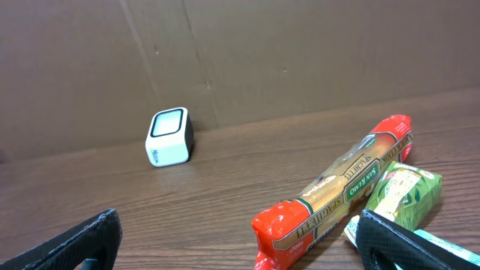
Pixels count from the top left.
What forward distance along the gripper's pointing direction separates the fingertips from the green packet located at (406,194)? Round it. Spell it out.
Answer: Thirteen centimetres.
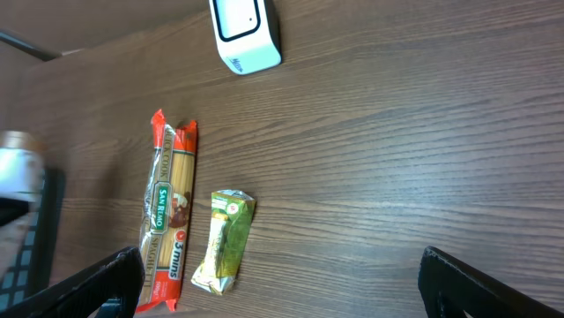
What forward distance along the gripper's pointing direction separates the fingertips from the pasta pack located at (167,201)? Round it. Spell it out.
Answer: Thirty centimetres.
